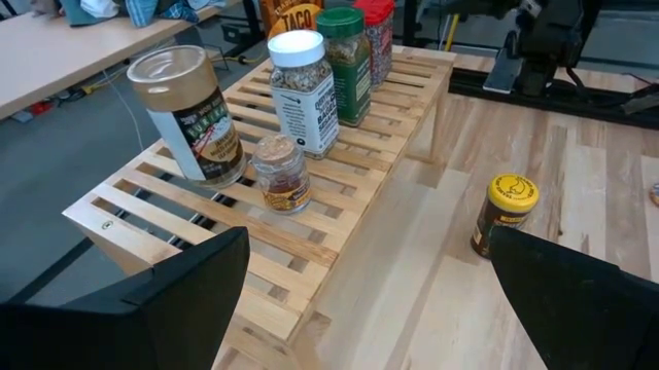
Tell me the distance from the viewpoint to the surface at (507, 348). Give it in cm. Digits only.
35.9
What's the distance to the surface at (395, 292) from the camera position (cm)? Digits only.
41.8
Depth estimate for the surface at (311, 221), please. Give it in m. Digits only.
0.275
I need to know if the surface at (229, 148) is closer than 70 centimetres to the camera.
yep
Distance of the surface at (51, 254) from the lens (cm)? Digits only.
140.8
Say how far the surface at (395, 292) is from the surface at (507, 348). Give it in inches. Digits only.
5.2
